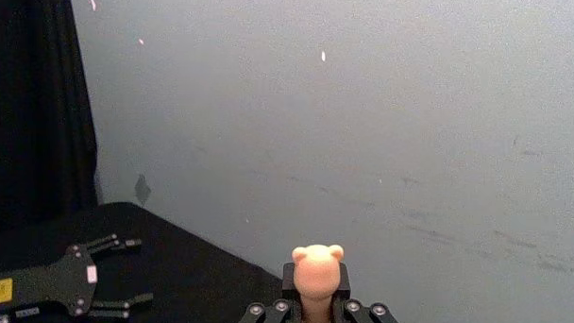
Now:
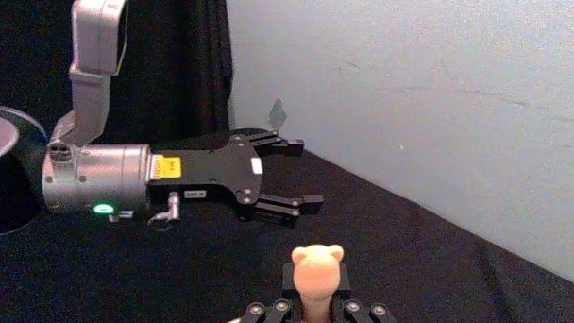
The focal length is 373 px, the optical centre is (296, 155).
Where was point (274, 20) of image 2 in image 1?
[131, 102]
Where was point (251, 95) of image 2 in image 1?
[116, 168]
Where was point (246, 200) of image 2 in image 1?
[78, 311]
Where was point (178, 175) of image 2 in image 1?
[9, 298]
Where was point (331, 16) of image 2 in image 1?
[180, 105]
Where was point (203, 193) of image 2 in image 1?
[36, 310]
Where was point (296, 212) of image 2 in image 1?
[127, 314]
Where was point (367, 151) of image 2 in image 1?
[221, 223]
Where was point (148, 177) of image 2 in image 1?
out of view
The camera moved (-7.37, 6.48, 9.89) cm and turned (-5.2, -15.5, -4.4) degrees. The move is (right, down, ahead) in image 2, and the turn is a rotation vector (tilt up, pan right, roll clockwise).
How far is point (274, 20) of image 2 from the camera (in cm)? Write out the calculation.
Match in image 1: (131, 102)
Lens distortion: small
With the camera's turn undone = (131, 102) rotated by (5.2, 15.5, 4.4) degrees = (245, 64)
Shift in y = 64 − 20 = 44 px
Pixels from centre = 64 − 155 = -91 px
Depth = (focal length × move down − pixels from centre × move ahead) / shift = (373 × 6.48 − (-91) × 9.89) / 44 = (2417.04 − (-899.99)) / 44 = 3317.03 / 44 = 75.4 cm
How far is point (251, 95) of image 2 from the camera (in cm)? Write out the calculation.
Match in image 1: (116, 168)
Lens distortion: small
With the camera's turn undone = (116, 168) rotated by (5.2, 15.5, 4.4) degrees = (229, 125)
Shift in y = 125 − 95 = 30 px
Pixels from centre = 125 − 155 = -30 px
Depth = (focal length × move down − pixels from centre × move ahead) / shift = (373 × 6.48 − (-30) × 9.89) / 30 = (2417.04 − (-296.7)) / 30 = 2713.74 / 30 = 90.5 cm
